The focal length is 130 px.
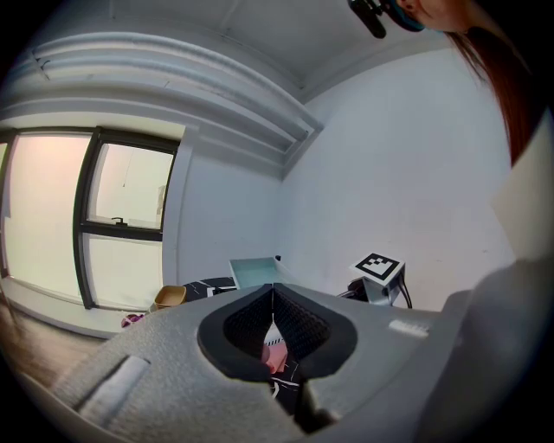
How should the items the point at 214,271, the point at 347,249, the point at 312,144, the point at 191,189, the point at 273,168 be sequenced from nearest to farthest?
the point at 347,249
the point at 191,189
the point at 214,271
the point at 312,144
the point at 273,168

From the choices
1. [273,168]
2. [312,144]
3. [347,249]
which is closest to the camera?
[347,249]

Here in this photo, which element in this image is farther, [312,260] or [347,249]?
[312,260]

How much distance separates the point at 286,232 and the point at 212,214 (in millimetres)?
710

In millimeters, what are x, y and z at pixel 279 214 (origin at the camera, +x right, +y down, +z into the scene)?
(31, -67, 1417)

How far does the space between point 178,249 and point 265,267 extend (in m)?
0.83

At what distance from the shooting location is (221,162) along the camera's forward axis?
103.7 centimetres

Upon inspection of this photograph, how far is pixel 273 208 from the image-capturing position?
1.38 m

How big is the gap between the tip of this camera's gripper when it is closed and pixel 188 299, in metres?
0.68

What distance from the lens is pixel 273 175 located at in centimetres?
137.5

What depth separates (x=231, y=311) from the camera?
63 mm

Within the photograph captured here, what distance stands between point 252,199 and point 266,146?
2.028 ft

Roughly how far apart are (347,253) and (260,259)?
2.157 feet

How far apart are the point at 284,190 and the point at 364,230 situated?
0.90 meters

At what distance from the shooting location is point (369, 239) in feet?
2.30

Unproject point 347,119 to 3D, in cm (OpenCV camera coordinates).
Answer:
(59.6, -84.2, 85.4)

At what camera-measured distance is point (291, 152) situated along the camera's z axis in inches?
54.30

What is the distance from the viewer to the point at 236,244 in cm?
114.3

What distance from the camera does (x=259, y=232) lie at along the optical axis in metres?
1.28

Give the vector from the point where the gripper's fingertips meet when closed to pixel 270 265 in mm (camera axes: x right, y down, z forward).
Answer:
(-28, 103, 329)

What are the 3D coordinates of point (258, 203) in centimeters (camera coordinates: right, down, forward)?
(-17.6, -16.3, 127.0)

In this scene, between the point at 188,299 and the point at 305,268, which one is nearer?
the point at 188,299

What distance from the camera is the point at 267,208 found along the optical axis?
4.367 ft

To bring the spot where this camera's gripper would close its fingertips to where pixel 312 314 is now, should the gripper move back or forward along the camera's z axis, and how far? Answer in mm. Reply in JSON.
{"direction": "back", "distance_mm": 48}

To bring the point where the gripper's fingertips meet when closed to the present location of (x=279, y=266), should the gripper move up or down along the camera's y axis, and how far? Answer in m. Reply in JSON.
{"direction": "down", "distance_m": 0.101}

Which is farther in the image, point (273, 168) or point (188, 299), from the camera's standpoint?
point (273, 168)

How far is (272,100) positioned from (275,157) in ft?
1.97
